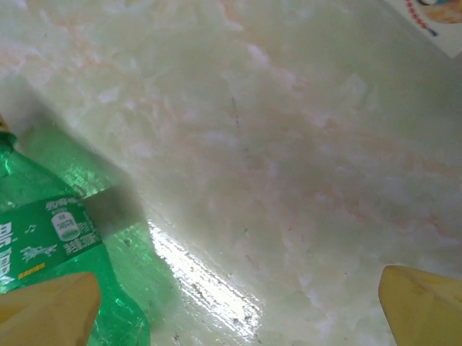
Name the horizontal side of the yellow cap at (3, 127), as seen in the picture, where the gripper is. Right.
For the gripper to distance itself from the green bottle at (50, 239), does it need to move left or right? Right.
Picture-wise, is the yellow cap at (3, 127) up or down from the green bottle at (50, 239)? Up.
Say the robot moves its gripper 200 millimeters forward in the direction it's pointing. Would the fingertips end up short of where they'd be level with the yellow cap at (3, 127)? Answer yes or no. No.
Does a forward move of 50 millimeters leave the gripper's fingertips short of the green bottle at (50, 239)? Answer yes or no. No.
